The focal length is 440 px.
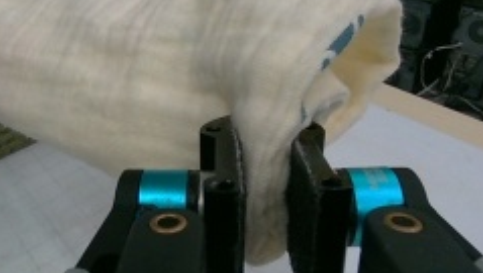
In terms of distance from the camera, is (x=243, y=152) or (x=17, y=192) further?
(x=17, y=192)

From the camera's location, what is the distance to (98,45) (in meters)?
0.143

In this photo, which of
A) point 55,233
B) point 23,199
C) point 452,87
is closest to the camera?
point 55,233

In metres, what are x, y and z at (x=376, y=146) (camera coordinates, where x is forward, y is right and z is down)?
(0.390, 0.116, 0.009)

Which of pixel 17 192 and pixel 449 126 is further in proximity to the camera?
pixel 449 126

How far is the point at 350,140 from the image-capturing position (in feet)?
1.305

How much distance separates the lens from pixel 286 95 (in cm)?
9.7

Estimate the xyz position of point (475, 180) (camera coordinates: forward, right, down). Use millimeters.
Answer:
(353, 181, 35)

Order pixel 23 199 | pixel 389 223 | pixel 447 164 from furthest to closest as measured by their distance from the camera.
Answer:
pixel 447 164
pixel 23 199
pixel 389 223

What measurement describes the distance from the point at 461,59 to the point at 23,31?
5.519 feet

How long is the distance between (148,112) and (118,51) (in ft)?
0.073

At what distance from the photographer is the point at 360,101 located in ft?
0.460

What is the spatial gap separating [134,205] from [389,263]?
0.142 feet

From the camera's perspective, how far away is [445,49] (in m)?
1.618

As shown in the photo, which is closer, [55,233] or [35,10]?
[35,10]

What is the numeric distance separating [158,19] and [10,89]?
82 millimetres

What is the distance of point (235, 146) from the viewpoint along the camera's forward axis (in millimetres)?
94

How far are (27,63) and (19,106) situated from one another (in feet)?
0.058

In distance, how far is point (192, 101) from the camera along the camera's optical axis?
0.124 meters

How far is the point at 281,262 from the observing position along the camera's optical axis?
0.954ft

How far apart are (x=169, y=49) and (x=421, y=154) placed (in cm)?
30.9

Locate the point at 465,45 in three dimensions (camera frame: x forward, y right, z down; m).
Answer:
(1.570, 0.772, -0.315)

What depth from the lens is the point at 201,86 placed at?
0.120m
